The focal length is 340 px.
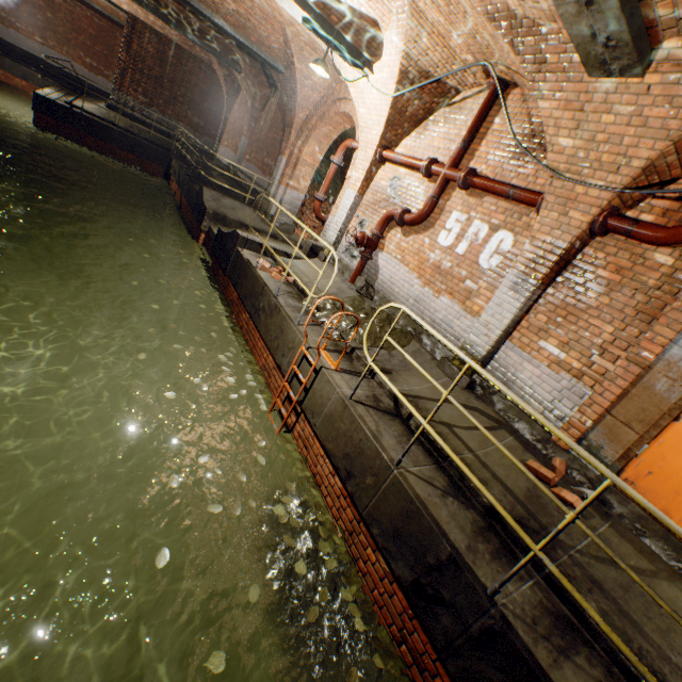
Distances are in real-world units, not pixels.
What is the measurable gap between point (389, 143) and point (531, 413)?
7.05m

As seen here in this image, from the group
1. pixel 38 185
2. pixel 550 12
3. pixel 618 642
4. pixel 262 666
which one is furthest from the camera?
pixel 38 185

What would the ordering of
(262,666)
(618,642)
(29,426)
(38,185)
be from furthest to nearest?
(38,185)
(29,426)
(262,666)
(618,642)

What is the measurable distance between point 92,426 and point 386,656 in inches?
314

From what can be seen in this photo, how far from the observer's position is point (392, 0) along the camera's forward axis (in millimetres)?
5055

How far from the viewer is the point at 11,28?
19.6m

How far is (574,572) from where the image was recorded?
3.12 m

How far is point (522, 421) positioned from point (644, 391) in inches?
52.9

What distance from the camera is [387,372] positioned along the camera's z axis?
516 cm

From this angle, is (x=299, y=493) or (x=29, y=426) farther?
(x=29, y=426)

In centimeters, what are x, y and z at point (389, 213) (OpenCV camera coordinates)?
(102, -267, 715)

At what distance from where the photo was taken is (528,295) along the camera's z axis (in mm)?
4719

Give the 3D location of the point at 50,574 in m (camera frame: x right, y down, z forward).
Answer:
(-4.65, 3.75, 5.46)

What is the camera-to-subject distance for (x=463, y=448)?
4.18 metres

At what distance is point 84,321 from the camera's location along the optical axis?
36.4 feet

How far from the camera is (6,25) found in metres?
19.5

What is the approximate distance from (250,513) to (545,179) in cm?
683

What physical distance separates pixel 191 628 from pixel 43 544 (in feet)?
9.77

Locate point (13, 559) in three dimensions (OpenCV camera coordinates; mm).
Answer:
(-5281, 3530, 5496)

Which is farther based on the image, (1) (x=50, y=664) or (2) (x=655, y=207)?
(1) (x=50, y=664)

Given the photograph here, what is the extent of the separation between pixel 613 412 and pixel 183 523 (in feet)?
23.7

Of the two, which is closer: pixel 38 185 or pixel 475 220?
pixel 475 220

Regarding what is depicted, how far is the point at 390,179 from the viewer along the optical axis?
759 cm
